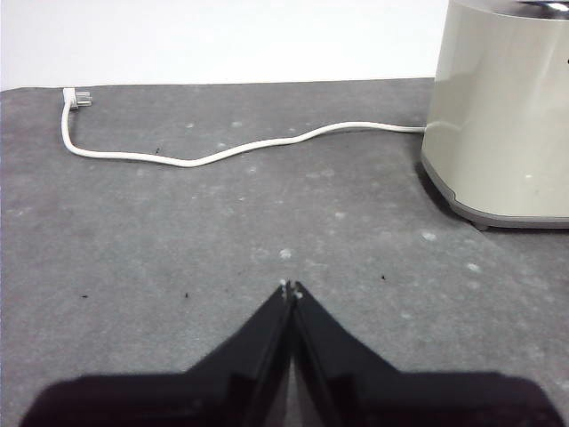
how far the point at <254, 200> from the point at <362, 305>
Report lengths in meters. 0.165 m
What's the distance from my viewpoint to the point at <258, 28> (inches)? 27.4 in
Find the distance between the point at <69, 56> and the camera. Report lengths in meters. 0.688 m
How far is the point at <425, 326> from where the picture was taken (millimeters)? 268 mm
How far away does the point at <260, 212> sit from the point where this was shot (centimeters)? 38.3 cm
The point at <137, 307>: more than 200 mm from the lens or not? Yep
